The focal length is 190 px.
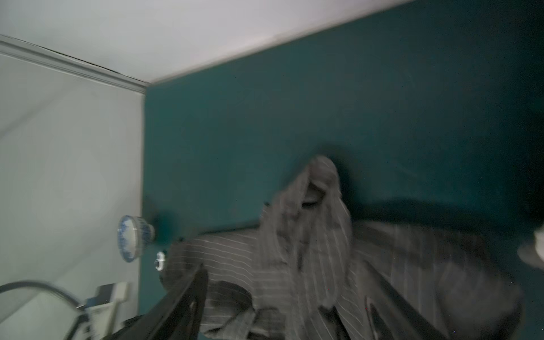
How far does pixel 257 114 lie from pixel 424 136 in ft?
0.851

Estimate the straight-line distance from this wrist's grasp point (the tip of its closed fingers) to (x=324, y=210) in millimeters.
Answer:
199

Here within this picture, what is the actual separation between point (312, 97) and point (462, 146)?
19.5 centimetres

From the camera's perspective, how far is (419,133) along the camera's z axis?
0.232 meters

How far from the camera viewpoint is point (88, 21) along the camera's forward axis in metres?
0.320

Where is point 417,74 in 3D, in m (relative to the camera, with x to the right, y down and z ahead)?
(0.178, -0.106, 0.236)

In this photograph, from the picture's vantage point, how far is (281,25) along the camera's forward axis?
317 mm

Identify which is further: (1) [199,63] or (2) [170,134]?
(2) [170,134]

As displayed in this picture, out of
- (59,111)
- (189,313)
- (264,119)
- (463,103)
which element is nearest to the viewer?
(189,313)

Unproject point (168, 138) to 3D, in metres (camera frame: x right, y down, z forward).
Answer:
(-0.298, -0.071, 0.540)

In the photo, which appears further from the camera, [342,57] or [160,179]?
[160,179]

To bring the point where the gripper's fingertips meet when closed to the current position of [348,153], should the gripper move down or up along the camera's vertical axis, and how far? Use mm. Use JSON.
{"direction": "up", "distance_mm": 68}

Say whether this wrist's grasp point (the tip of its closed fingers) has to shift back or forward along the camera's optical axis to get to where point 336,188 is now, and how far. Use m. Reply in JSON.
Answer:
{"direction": "forward", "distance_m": 0.166}

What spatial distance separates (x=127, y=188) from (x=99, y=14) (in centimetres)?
46.2

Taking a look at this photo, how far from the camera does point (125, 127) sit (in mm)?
589

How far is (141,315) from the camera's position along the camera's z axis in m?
0.608

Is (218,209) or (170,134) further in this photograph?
(170,134)

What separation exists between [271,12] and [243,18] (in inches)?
1.84

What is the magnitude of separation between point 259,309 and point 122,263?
0.528 meters

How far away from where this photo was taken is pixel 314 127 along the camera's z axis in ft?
1.003

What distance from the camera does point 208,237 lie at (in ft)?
1.427

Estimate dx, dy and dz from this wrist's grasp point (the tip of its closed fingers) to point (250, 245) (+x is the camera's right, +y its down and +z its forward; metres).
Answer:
(-0.043, 0.094, 0.273)

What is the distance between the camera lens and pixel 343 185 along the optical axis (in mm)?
280

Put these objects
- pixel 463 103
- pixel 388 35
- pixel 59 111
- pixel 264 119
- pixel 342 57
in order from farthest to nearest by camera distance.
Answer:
pixel 59 111, pixel 264 119, pixel 342 57, pixel 388 35, pixel 463 103

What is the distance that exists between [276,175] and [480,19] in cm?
30.6

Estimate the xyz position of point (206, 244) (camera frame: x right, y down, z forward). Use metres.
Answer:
(-0.152, 0.168, 0.436)

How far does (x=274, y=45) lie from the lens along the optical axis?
35.5 centimetres
